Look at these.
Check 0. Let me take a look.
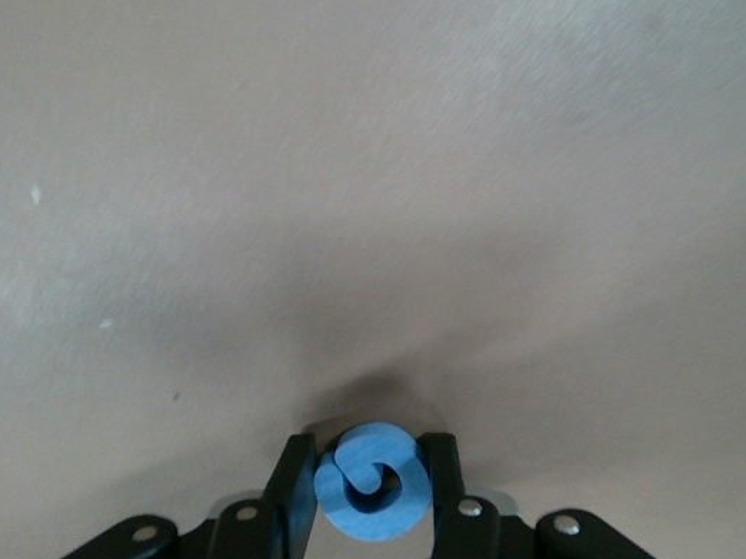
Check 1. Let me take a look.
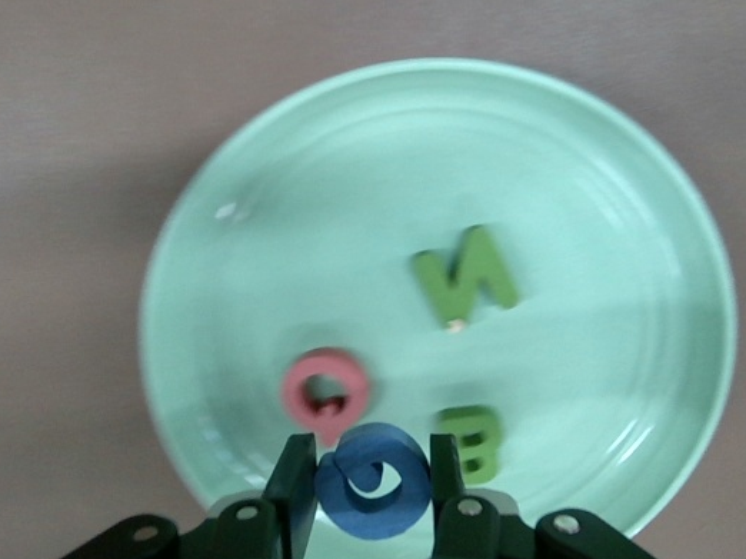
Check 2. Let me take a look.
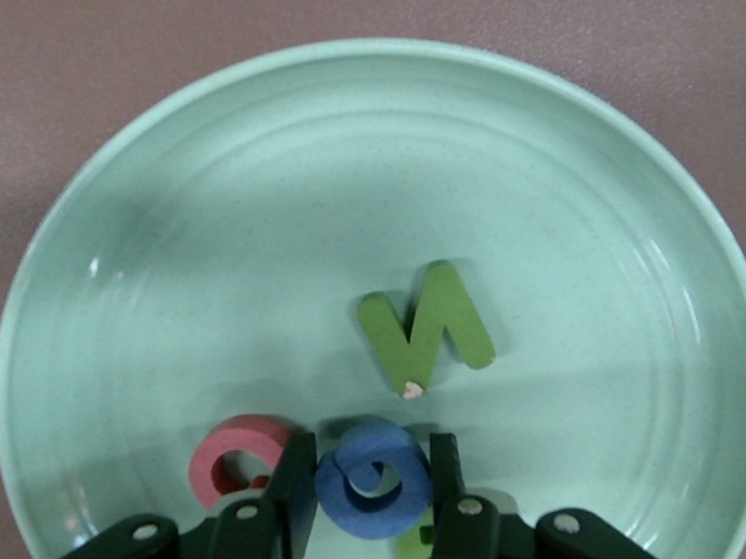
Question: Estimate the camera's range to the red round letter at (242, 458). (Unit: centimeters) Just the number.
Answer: 16.3

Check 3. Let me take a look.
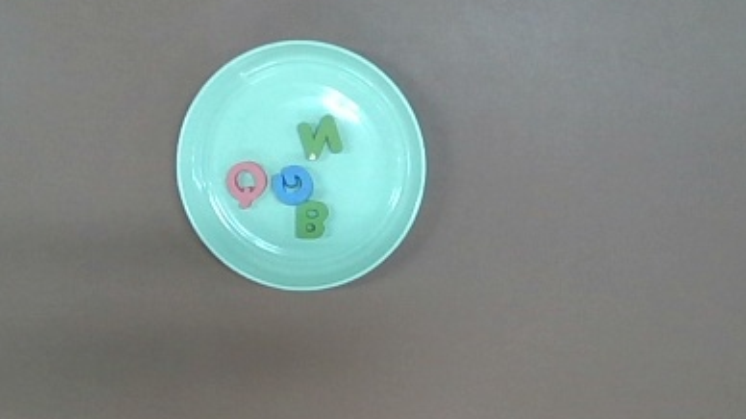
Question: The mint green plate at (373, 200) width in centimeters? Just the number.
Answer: 20.0

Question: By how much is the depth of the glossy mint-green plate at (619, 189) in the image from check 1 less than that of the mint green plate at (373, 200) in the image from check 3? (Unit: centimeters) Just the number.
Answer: 42.9

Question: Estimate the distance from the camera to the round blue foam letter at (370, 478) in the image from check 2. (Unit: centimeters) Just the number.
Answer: 14.9

